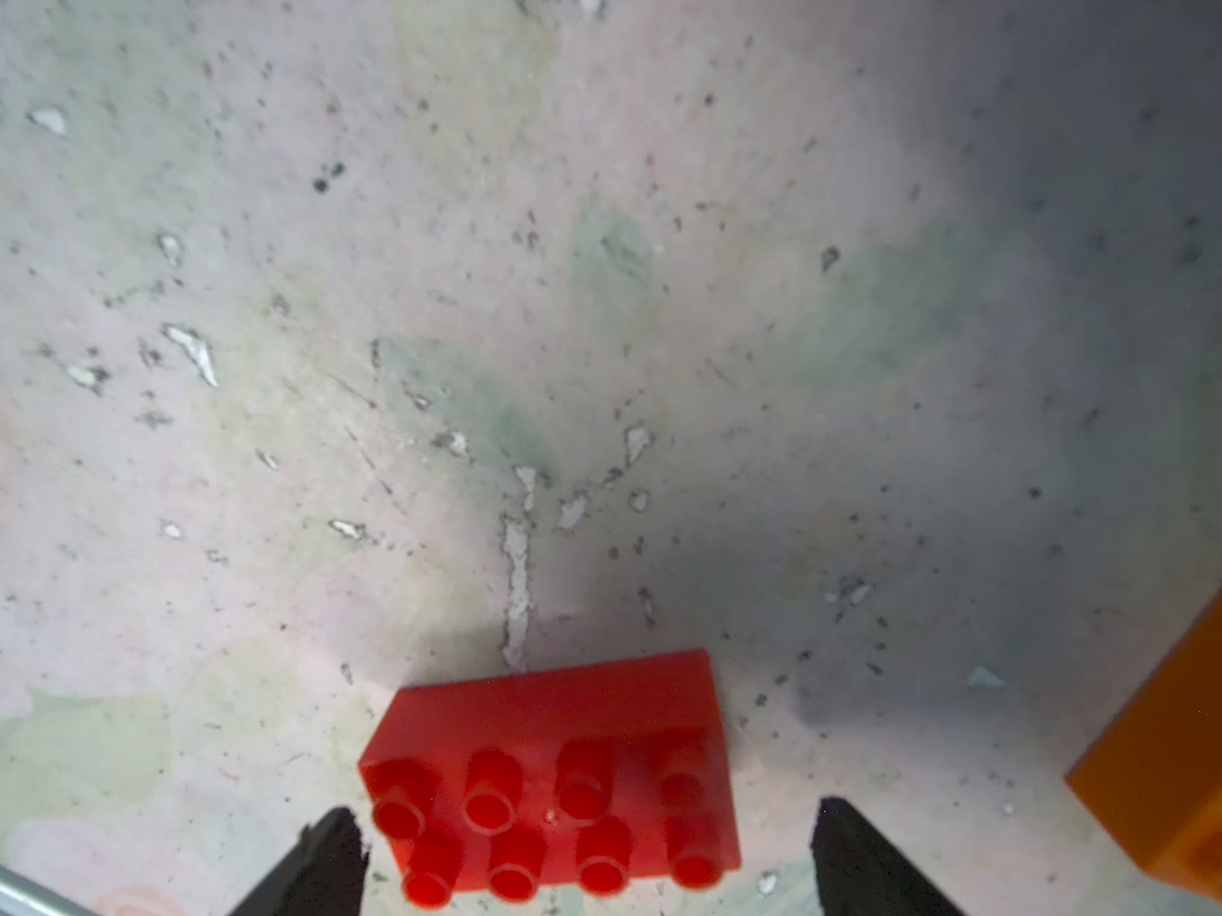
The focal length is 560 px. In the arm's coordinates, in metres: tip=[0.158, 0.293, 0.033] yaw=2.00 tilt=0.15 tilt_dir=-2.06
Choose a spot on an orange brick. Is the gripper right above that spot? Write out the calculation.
Orange brick: pixel (1219, 777)
Going straight down, the gripper lands at: (577, 826)
Offset right in the picture ≈ 0.100 m
Offset up in the picture ≈ 0.012 m
Picture right, in the arm's axes = (cos(yaw), sin(yaw)) = (cos(2.00), sin(2.00)) = (-0.416, 0.909)
Picture up, in the arm's axes = (-sin(yaw), cos(yaw)) = (-0.909, -0.416)
Move = offset right * picture right + offset up * picture up = 0.100 * (-0.416, 0.909) + 0.012 * (-0.909, -0.416) = (-0.053, 0.086) m
New position = tip + move = (0.158, 0.293) + (-0.053, 0.086) = (0.105, 0.379) m
Distance to move = sqrt((-0.053)^2 + 0.086^2) = 0.101 m
Lined up (within 0.02 m)? 0.101 >= 0.02, so no
